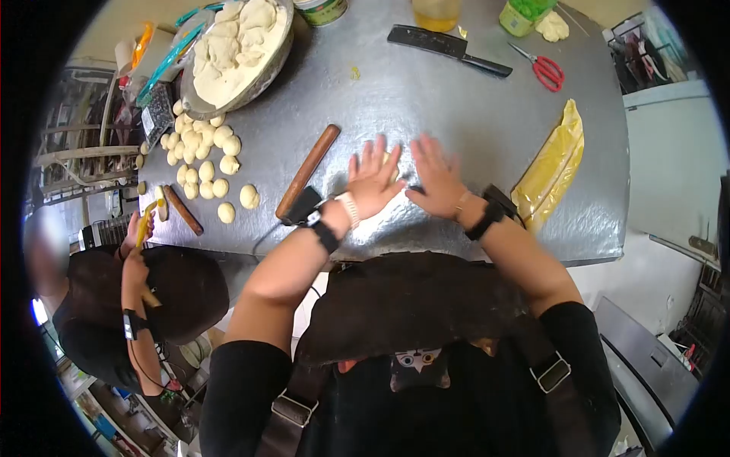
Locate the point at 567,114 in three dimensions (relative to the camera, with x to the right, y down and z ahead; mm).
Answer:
(439, -269, 372)

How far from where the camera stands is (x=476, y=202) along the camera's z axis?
352mm

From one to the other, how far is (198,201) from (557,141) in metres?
0.947

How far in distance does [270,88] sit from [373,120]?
0.274 metres

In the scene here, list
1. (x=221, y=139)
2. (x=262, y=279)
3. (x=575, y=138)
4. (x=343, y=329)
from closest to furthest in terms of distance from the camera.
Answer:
(x=343, y=329)
(x=262, y=279)
(x=575, y=138)
(x=221, y=139)

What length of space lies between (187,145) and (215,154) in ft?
0.373

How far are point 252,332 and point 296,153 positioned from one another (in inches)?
14.79

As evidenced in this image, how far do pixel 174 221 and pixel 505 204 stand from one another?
0.957m

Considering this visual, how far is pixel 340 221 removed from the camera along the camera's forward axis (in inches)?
14.19

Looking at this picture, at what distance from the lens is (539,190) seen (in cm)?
39.6

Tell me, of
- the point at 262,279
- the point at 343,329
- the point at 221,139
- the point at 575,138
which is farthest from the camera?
the point at 221,139

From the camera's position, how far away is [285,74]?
430 millimetres

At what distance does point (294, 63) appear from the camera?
422mm

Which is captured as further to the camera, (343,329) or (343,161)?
(343,161)

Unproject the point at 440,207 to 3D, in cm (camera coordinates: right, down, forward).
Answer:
(9.7, -3.5, 38.2)

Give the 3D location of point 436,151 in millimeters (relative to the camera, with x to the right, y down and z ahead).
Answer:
(102, -142, 411)

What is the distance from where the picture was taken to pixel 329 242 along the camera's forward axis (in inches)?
14.50

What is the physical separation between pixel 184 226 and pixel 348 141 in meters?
0.617

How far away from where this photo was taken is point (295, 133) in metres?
0.462

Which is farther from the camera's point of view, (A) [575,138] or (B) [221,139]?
(B) [221,139]

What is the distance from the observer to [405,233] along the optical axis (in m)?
0.490

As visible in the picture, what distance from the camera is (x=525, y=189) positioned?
16.07 inches
